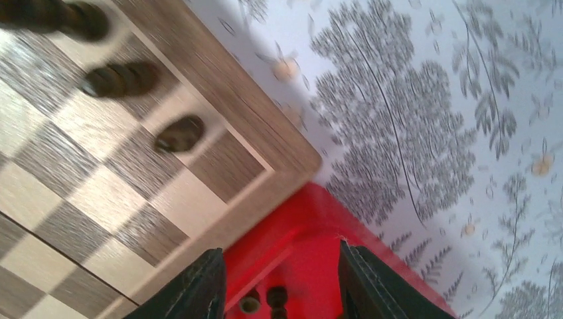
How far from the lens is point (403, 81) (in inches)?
6.81

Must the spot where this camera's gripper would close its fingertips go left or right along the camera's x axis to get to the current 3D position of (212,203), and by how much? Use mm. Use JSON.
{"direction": "left", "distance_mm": 41}

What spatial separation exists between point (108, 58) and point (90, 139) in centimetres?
4.2

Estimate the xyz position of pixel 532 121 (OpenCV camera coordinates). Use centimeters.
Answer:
(16.8, -2.7, 18.9)

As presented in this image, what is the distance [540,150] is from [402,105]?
0.362ft

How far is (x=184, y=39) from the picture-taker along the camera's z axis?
132 millimetres

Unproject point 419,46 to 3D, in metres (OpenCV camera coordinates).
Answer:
(0.081, -0.068, 0.167)

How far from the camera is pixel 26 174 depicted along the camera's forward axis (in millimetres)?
144

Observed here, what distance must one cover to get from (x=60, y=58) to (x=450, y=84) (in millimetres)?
212

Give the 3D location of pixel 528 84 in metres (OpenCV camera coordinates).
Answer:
(0.158, -0.050, 0.181)

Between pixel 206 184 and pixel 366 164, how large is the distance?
0.337 feet

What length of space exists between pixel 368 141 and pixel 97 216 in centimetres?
16.5

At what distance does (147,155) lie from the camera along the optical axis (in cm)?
14.8

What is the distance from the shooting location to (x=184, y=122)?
0.438 ft

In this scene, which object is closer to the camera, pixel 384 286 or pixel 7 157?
pixel 384 286

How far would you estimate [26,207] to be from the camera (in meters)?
0.150

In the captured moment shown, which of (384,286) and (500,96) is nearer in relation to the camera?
(384,286)

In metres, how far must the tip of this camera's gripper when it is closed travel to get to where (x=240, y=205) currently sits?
0.072

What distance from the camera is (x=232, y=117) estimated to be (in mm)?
146

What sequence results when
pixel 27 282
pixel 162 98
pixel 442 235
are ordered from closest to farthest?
pixel 162 98 < pixel 27 282 < pixel 442 235

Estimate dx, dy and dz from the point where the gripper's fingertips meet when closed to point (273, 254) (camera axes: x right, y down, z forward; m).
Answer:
(-0.006, 0.011, 0.043)

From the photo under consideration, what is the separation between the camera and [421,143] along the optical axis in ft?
0.613

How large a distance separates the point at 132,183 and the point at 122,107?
40mm

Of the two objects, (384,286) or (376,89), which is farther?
(376,89)

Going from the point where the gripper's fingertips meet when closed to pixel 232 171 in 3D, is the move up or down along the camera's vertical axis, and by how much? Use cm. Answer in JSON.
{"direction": "up", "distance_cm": 2.9}

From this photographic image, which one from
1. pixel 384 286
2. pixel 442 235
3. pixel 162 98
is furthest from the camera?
pixel 442 235

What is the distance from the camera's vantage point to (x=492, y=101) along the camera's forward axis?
182 mm
